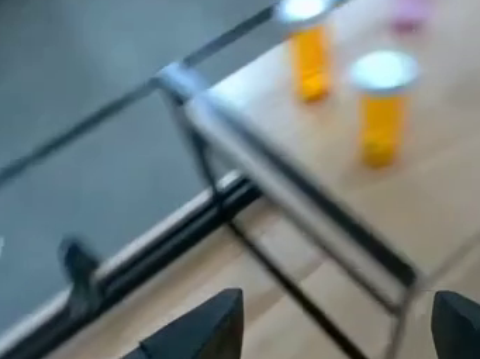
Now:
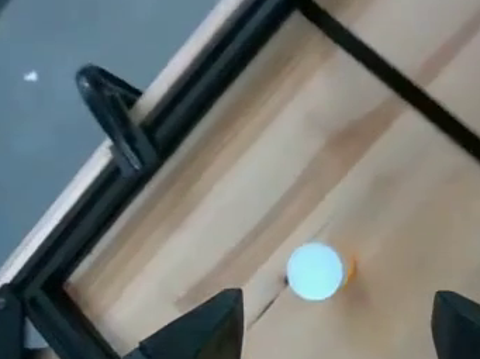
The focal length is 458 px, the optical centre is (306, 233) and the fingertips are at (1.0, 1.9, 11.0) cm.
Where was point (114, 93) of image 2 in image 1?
[81, 264]
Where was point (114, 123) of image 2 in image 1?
[77, 279]
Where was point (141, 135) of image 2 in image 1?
[94, 290]
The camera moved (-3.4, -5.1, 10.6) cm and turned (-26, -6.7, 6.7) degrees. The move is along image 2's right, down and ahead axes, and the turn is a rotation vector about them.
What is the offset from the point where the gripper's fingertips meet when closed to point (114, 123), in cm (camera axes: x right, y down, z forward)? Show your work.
In image 1: (77, 279)
Lens distortion: small
Without the rotation = (77, 279) rotated by (26, 6.7, -6.7) degrees = (127, 92)
Parallax in y = 92 - 123 = -31 px
Pixels from centre = 92 - 233 = -141 px
Depth = (focal length * move down - pixels from centre * move ahead) / parallax = (458 * (-5.1) - (-141) * 10.6) / (-31) = (-2335.8 - (-1494.6)) / (-31) = -841.2 / (-31) = 27.1 cm
Right of the camera = (x - centre x) * depth / focal length = (114 - 306) * 27.1 / 458 = -11.4 cm
Down from the camera = (y - centre y) * depth / focal length = (123 - 233) * 27.1 / 458 = -6.5 cm
Offset = (right, down, depth) - fingertips = (-11.4, -6.5, 27.1) - (1.0, 1.9, 11.0) = (-12.4, -8.4, 16.1) cm
If I closed now, would that point be between the fingertips? no
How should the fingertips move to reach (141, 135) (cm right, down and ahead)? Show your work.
In image 1: (94, 290)
Lens distortion: small
Without the rotation = (94, 290) rotated by (26, 6.7, -6.7) degrees = (146, 101)
Parallax in y = 101 - 135 = -34 px
Pixels from centre = 101 - 233 = -132 px
Depth = (focal length * move down - pixels from centre * move ahead) / parallax = (458 * (-5.1) - (-132) * 10.6) / (-34) = (-2335.8 - (-1399.2)) / (-34) = -936.6 / (-34) = 27.5 cm
Right of the camera = (x - centre x) * depth / focal length = (141 - 306) * 27.5 / 458 = -9.9 cm
Down from the camera = (y - centre y) * depth / focal length = (135 - 233) * 27.5 / 458 = -5.9 cm
Offset = (right, down, depth) - fingertips = (-9.9, -5.9, 27.5) - (1.0, 1.9, 11.0) = (-10.9, -7.8, 16.5) cm
If I closed now, would that point be between the fingertips? no
